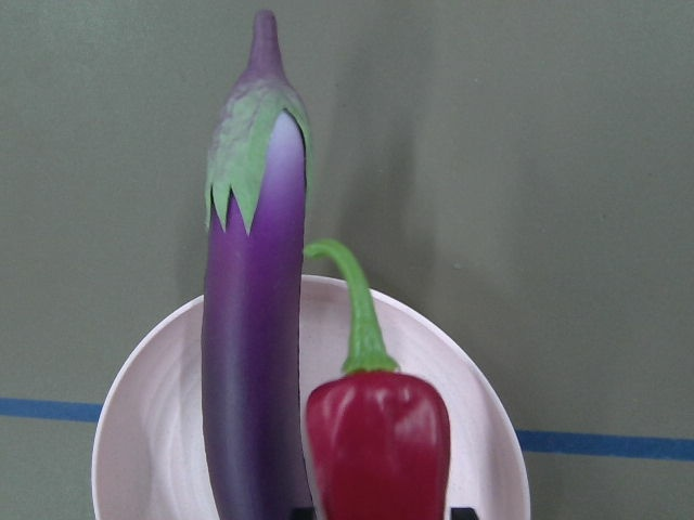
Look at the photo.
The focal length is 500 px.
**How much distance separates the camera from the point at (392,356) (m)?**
0.235 metres from the camera.

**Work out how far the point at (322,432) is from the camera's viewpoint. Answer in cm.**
I'd say 15.0 centimetres.

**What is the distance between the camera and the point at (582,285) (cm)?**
23.0 centimetres from the camera.

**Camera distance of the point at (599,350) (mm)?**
230 millimetres or so.

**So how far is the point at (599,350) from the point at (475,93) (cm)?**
Looks like 13.1 centimetres.

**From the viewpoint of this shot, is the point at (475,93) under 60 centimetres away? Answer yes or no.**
yes

